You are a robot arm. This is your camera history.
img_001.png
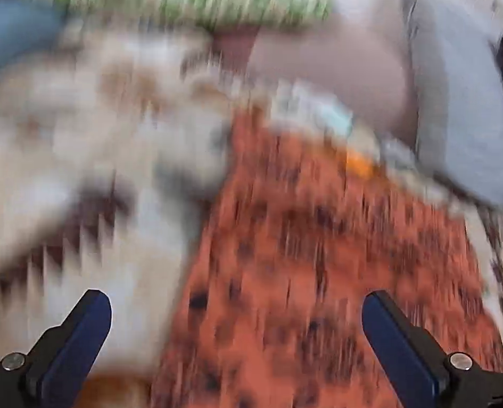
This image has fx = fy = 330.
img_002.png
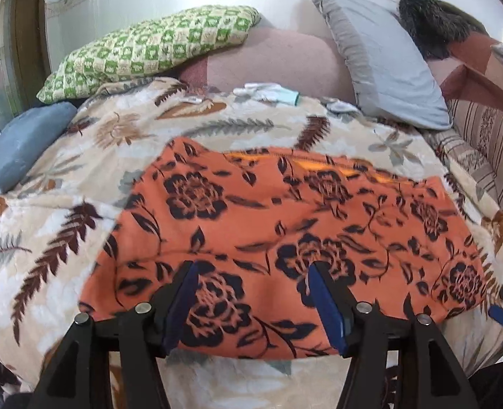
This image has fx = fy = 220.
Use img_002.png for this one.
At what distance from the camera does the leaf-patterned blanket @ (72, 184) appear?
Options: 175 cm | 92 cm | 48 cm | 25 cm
25 cm
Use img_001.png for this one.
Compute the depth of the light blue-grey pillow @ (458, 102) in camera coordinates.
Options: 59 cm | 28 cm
59 cm
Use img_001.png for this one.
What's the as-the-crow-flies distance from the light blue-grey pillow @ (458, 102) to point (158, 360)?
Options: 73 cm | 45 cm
73 cm
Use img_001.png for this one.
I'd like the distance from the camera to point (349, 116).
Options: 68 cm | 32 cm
68 cm
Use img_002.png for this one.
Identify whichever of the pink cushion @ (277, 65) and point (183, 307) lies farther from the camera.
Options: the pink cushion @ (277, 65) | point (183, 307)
the pink cushion @ (277, 65)
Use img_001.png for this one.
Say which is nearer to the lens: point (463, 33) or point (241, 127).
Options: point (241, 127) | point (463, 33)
point (241, 127)
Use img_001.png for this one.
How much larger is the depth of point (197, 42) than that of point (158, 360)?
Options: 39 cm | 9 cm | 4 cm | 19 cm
39 cm
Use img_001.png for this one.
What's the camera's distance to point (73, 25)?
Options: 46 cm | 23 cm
46 cm
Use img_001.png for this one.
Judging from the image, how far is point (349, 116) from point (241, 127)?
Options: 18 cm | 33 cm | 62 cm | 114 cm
33 cm
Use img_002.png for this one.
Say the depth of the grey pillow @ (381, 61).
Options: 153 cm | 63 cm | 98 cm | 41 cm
41 cm
